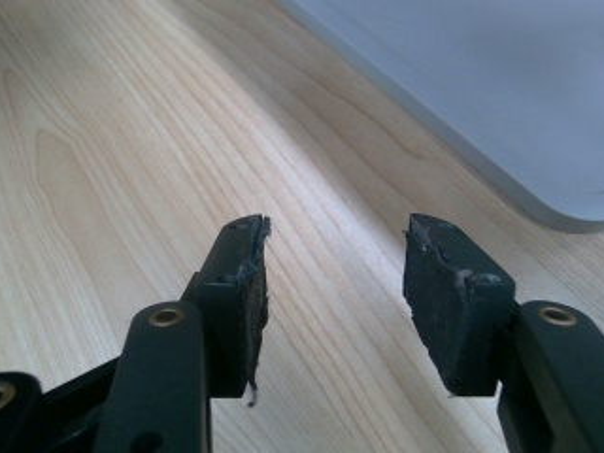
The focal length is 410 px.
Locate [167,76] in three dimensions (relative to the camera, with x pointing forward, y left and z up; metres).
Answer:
(0.209, 0.069, 0.077)

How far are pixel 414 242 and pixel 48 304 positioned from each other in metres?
0.163

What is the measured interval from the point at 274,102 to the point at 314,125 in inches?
0.93

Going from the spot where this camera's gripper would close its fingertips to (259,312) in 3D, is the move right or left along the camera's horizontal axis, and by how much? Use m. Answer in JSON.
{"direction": "left", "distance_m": 0.018}

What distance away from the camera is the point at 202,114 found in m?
0.195

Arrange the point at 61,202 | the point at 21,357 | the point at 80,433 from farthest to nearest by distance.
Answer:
the point at 61,202, the point at 21,357, the point at 80,433

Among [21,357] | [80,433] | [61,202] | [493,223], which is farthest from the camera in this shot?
[61,202]

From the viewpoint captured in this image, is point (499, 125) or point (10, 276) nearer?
point (499, 125)

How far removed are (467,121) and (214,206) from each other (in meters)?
0.106

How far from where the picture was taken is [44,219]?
0.641 ft

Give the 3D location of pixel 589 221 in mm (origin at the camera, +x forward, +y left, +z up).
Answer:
(131, -92, 2)

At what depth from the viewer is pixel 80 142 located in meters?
0.207

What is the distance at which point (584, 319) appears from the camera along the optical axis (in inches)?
2.64

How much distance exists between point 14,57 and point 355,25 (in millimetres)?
207

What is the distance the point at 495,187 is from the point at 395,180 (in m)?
0.036

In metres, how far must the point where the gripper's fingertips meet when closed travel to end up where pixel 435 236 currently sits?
0.032

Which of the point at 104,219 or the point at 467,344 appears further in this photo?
the point at 104,219

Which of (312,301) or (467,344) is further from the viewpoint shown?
(312,301)

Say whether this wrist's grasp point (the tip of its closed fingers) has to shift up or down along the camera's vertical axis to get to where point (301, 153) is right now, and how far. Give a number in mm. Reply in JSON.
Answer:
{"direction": "up", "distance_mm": 37}

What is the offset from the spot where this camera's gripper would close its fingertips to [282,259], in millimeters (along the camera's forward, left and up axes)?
(48, 17, -6)

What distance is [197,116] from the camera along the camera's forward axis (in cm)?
19.5

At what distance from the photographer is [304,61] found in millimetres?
191

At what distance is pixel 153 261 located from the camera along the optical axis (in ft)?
0.569

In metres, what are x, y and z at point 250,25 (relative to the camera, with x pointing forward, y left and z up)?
(0.208, 0.026, 0.102)

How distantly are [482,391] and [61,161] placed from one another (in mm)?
212

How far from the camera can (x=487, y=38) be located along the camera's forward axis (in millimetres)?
163

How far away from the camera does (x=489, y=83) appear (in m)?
0.156
